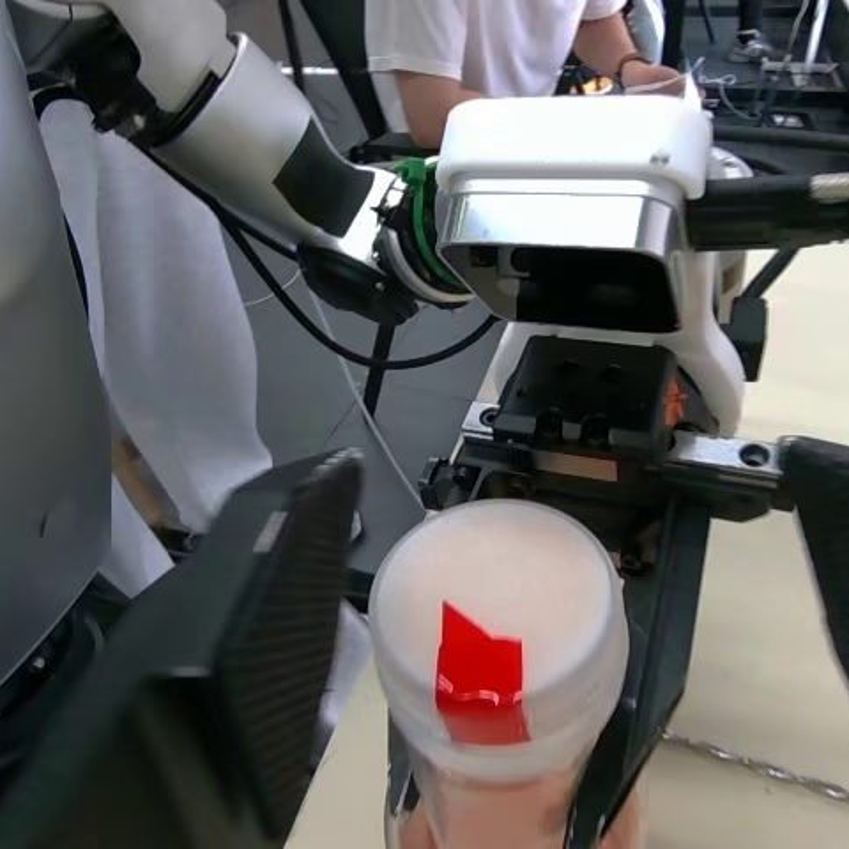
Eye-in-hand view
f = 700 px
The span of the white cap @ [526, 575] from edge to edge is 0.036 meters.
